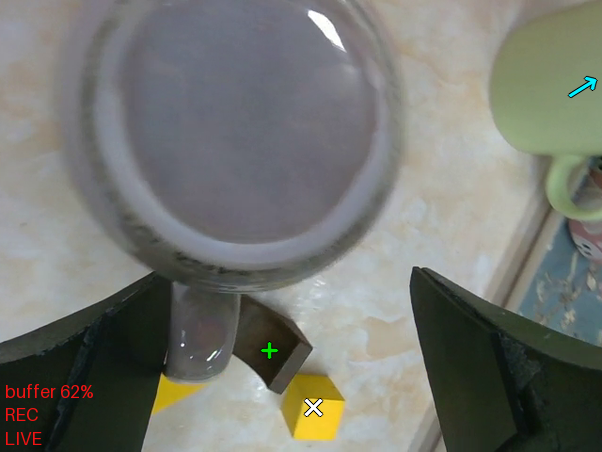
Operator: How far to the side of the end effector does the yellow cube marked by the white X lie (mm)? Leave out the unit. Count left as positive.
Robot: -11
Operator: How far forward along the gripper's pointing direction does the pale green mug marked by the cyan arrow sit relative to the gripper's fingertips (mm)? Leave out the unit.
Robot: 90
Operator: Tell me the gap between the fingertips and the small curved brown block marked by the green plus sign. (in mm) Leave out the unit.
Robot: 67
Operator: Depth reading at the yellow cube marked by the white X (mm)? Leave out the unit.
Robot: 217
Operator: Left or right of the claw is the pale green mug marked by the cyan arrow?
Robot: right
